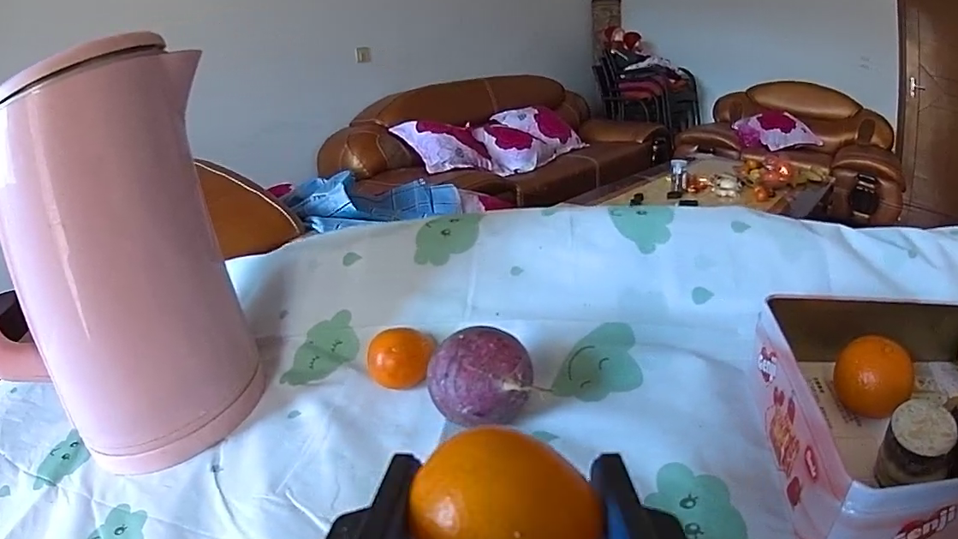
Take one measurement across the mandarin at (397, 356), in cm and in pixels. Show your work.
True size: about 3.5 cm
Edge pixels: (387, 388), (407, 328)
Size in pixels = sqrt((407 - 387)^2 + (388 - 328)^2) = 63 px
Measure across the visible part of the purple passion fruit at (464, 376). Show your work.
True size: about 5.3 cm
Edge pixels: (423, 380), (533, 371)
Size in pixels = sqrt((533 - 423)^2 + (380 - 371)^2) = 110 px
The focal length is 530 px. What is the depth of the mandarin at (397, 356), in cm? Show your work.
Distance = focal length * true size / size in pixels = 530 * 3.5 / 63 = 29.4 cm
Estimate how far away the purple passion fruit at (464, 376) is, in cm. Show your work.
Distance = focal length * true size / size in pixels = 530 * 5.3 / 110 = 25.5 cm
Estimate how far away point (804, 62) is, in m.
3.164
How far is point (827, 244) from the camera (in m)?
0.308
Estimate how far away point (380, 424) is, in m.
0.269
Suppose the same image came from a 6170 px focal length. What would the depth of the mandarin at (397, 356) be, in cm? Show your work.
Distance = focal length * true size / size in pixels = 6170 * 3.5 / 63 = 342.8 cm
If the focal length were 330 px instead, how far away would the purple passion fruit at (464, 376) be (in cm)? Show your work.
Distance = focal length * true size / size in pixels = 330 * 5.3 / 110 = 15.9 cm
